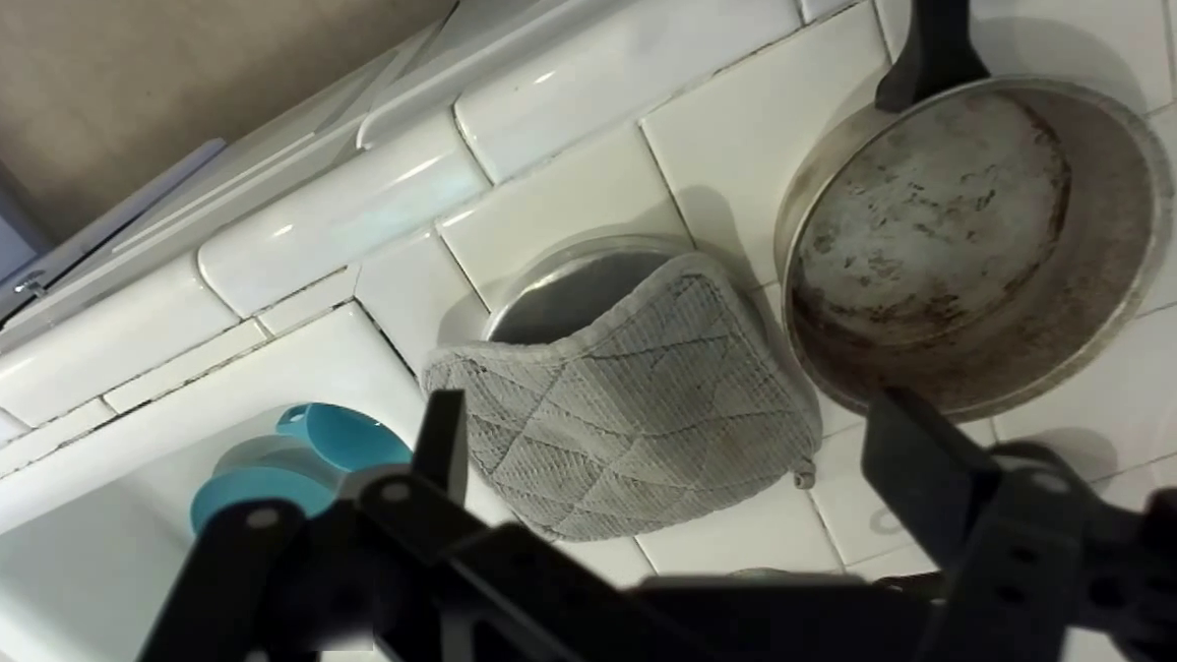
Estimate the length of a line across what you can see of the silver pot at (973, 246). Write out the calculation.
Real size ≈ 15.5 cm
Edges: (824, 137), (1141, 299)
Apparent size = sqrt((1141 - 824)^2 + (299 - 137)^2) = 356 px
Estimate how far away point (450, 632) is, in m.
0.097
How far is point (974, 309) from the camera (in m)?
0.388
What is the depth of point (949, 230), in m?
0.364
